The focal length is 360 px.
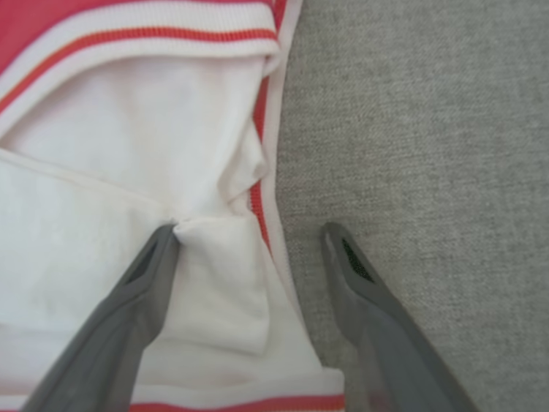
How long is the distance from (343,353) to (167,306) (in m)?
0.05

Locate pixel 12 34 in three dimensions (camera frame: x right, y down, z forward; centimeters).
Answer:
(-7.4, -4.9, 9.9)

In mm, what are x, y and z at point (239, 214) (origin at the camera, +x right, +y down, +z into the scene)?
(-9, 2, 96)

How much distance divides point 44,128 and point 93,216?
0.03m

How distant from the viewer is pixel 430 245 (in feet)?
0.31

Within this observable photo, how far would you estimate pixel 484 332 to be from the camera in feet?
0.30

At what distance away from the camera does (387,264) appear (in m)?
0.10

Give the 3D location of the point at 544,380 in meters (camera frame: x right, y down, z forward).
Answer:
(0.068, 0.044, 0.088)

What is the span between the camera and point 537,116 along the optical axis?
9.8 centimetres

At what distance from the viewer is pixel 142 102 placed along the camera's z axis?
0.10 m

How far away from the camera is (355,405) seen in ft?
0.30

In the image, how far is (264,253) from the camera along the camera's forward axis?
0.310 feet

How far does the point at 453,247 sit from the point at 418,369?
0.134 ft

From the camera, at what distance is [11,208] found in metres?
0.09

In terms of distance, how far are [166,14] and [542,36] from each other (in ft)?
0.34

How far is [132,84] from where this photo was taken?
0.312ft

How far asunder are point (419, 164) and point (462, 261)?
28 millimetres

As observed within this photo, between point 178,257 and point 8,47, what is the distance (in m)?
0.07
